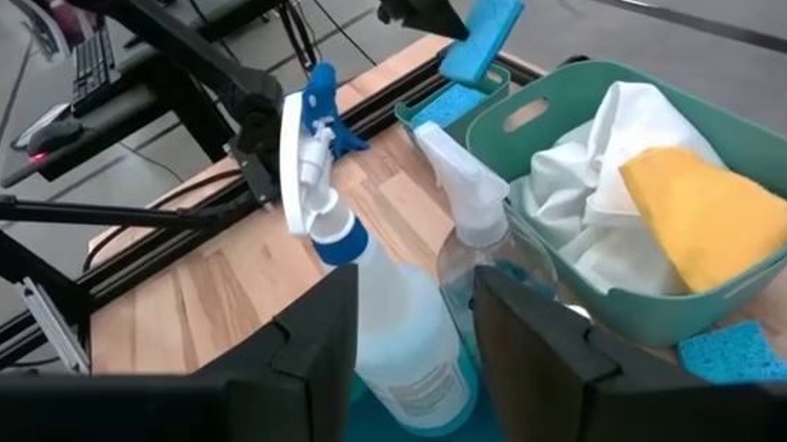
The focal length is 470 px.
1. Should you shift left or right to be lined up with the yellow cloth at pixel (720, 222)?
It's right for the yellow cloth at pixel (720, 222).
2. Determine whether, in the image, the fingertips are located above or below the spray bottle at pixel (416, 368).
The fingertips appear above the spray bottle at pixel (416, 368) in the image.
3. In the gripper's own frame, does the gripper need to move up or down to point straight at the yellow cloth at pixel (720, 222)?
Shift down.
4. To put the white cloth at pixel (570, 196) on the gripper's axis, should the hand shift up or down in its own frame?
The gripper should go down.
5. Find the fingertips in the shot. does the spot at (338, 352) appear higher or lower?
The spot at (338, 352) is lower in the shot.
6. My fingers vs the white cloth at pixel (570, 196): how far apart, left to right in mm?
That's 181 mm right.
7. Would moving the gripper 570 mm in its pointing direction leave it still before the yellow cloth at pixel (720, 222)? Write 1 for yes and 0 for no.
0
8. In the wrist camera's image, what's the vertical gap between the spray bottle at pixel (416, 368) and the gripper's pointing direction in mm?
Should be 164 mm down.
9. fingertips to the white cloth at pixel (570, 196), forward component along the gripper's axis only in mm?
331 mm ahead.
